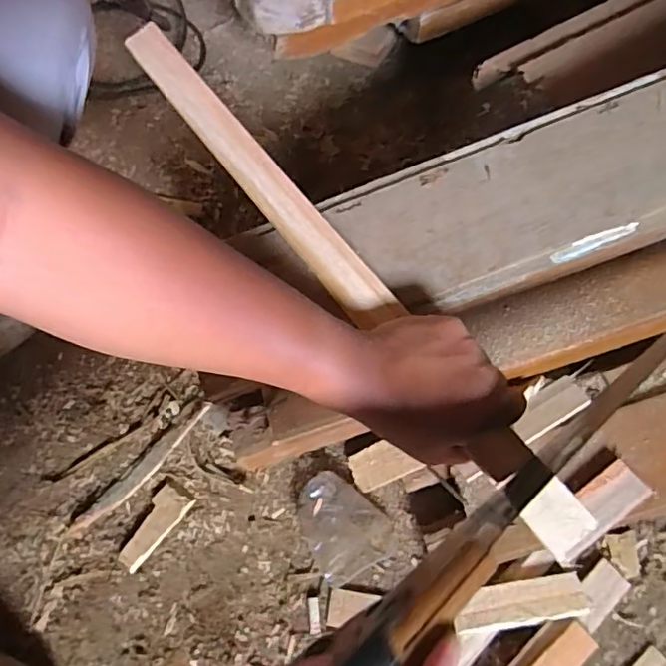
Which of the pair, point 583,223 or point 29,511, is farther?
point 29,511

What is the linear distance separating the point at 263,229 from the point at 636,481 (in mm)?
387

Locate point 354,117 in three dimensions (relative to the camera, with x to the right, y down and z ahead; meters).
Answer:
(0.031, -0.314, 0.812)

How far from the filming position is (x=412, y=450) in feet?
1.37

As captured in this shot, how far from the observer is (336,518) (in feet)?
1.76

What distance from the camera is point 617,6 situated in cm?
60.7

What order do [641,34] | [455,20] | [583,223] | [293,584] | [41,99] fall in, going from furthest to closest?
[455,20] > [641,34] > [293,584] > [583,223] > [41,99]

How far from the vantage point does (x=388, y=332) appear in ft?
1.33

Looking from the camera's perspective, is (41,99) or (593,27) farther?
(593,27)

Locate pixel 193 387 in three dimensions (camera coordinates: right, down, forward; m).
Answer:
(-0.152, 0.060, 0.611)

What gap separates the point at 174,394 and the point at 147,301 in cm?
31.7

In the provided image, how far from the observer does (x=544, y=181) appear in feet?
1.53

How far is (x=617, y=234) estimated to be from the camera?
17.45 inches

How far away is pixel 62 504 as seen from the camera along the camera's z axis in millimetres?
555

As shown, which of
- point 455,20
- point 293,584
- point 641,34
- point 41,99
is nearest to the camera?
point 41,99

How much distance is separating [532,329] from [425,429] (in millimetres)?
180

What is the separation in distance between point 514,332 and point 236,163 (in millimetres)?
294

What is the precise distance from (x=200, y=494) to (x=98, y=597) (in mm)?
125

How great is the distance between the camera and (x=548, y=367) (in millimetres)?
524

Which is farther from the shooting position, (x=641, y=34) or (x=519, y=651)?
(x=641, y=34)

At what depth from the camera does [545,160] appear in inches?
18.51

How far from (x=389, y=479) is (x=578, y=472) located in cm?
17.0

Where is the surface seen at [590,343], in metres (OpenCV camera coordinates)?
(0.232, 0.009, 0.502)
